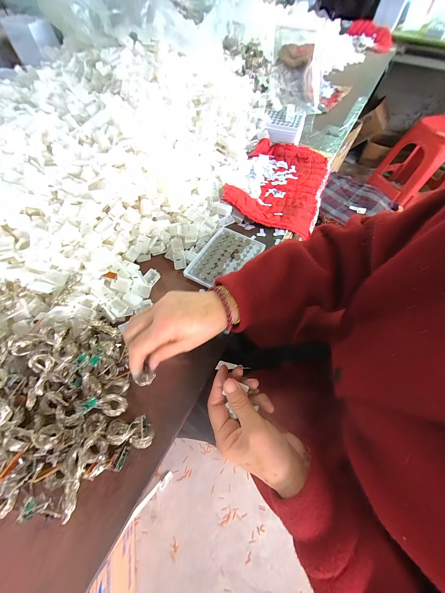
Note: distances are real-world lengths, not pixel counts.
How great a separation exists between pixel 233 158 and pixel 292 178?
0.496 ft

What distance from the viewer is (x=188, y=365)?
0.922 ft

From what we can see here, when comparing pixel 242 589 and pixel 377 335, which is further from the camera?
pixel 242 589

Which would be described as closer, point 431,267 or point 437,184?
point 431,267

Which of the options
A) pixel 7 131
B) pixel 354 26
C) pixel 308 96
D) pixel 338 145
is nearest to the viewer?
pixel 7 131

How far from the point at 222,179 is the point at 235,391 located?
1.399 ft

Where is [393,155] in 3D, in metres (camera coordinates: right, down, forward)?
(1.194, -0.987, 1.454)

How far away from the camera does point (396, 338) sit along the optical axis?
22.0cm

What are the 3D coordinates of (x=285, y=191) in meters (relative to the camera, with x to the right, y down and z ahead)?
(0.143, -0.239, 0.474)

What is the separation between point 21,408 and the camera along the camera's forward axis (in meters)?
0.23

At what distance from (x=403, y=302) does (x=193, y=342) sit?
22.5 centimetres

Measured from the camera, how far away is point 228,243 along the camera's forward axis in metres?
0.38

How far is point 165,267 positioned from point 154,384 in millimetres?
191

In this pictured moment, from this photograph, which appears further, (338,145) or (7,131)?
(338,145)

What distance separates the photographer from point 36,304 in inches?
11.32

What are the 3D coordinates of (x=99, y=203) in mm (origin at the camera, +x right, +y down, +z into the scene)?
(-201, -152, 341)

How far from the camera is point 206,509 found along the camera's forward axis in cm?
76.5

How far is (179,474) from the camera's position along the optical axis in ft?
2.59

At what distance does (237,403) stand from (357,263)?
0.23 m

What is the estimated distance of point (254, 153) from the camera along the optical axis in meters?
0.52

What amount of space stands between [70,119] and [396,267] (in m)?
0.58

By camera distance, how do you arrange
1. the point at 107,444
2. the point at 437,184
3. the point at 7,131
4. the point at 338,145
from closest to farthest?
the point at 107,444
the point at 7,131
the point at 338,145
the point at 437,184

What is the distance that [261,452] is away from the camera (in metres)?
0.20
